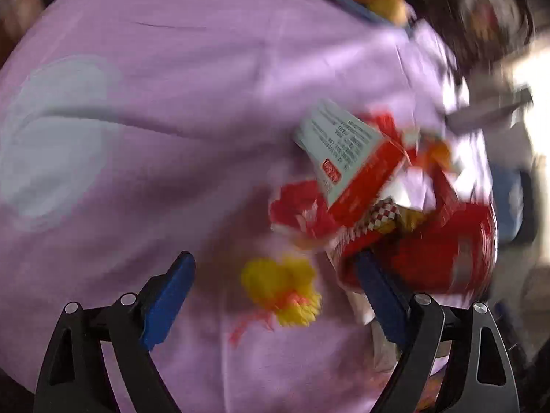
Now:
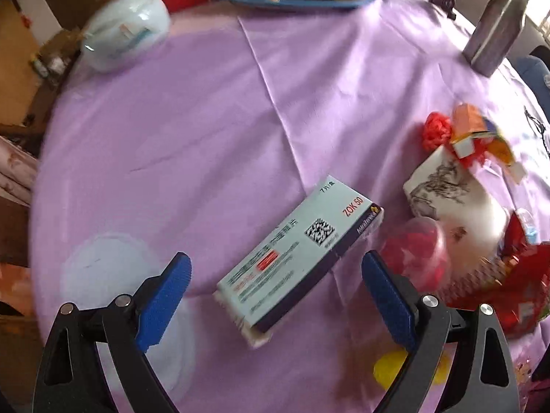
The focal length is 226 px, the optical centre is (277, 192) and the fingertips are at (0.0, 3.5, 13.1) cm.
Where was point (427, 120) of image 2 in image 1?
[377, 114]
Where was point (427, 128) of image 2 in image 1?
[374, 118]
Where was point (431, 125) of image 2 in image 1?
[377, 117]
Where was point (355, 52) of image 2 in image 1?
[356, 48]
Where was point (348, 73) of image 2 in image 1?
[340, 56]
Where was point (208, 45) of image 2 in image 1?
out of view
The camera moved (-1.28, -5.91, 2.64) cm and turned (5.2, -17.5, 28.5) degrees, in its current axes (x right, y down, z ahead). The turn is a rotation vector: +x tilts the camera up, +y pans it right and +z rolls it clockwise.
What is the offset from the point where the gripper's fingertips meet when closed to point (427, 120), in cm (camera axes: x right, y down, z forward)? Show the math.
Same point in image 1: (377, 114)
Lens distortion: too large to triangulate
Depth by eye: about 15.5 cm
Right of the camera: about 12.9 cm
Down from the camera: about -6.2 cm
Offset = (right, down, depth) - fingertips = (12.9, -6.2, 15.5) - (0.0, 3.5, 13.1) = (12.9, -9.7, 2.4) cm
Between the fingers? no
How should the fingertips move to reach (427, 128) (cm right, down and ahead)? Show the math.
Same point in image 1: (374, 118)
Lens distortion: too large to triangulate
Depth by eye: about 15.3 cm
Right of the camera: about 12.6 cm
Down from the camera: about -5.4 cm
Offset = (right, down, depth) - fingertips = (12.6, -5.4, 15.3) - (0.0, 3.5, 13.1) = (12.6, -8.9, 2.2) cm
Between the fingers? no
